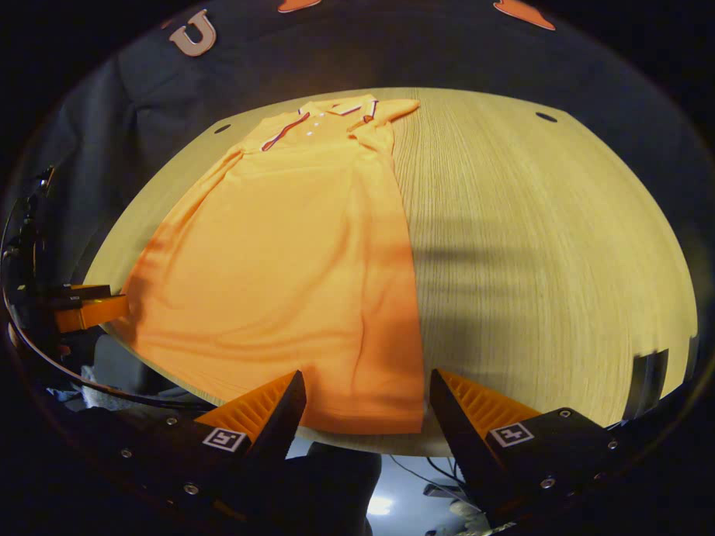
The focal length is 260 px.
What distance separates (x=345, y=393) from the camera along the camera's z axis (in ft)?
0.460

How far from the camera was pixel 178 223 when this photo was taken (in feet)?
0.885

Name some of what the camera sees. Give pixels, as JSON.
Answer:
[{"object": "black cloth wall", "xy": [327, 57]}]

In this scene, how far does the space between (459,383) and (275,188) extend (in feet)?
0.920

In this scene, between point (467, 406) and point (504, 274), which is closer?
point (467, 406)

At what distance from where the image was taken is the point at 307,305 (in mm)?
179

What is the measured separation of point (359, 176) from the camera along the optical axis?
0.252 meters

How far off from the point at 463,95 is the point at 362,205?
1.611ft

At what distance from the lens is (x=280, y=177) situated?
0.280 metres

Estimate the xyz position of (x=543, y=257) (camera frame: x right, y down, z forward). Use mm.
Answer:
(157, -11, 168)

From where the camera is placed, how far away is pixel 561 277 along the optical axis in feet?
0.507

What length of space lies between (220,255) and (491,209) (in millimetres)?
267

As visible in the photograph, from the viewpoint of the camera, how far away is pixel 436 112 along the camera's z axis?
1.131ft

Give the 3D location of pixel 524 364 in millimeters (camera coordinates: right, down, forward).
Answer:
(113, 73, 129)

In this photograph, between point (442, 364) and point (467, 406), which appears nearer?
point (467, 406)

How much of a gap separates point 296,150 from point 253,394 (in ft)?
1.114

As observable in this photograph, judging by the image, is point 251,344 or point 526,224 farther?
point 526,224

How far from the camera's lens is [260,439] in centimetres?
6.9
